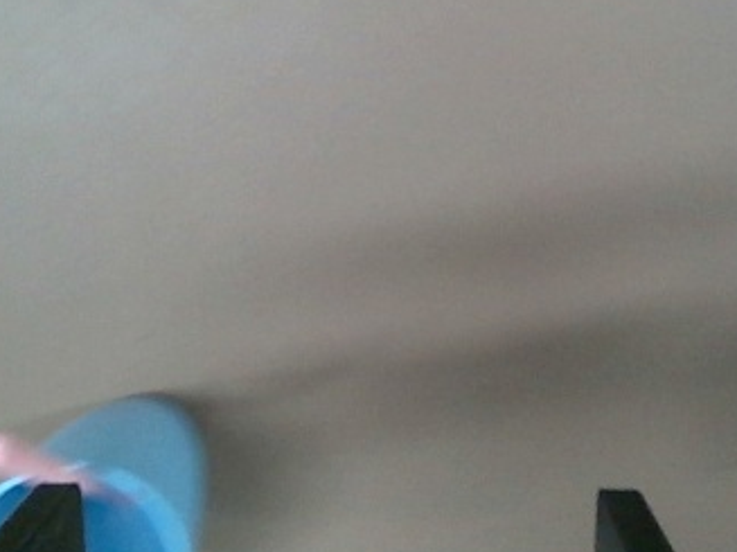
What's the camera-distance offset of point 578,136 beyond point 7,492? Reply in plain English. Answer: Point 578,136 is 8.2 cm farther back.
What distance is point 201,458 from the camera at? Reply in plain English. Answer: Around 40.2 cm.
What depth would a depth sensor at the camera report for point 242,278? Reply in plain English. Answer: Maybe 39.8 cm.
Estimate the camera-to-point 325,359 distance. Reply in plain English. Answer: Maybe 40.7 cm.
